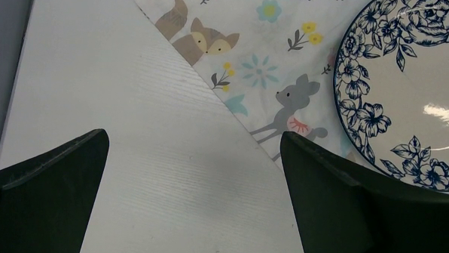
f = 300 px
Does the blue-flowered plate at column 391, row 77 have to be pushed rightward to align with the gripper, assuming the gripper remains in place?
no
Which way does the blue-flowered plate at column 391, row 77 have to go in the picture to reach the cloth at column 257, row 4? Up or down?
up
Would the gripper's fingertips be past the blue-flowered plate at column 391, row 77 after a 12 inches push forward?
yes
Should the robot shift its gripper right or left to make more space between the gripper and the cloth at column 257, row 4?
left
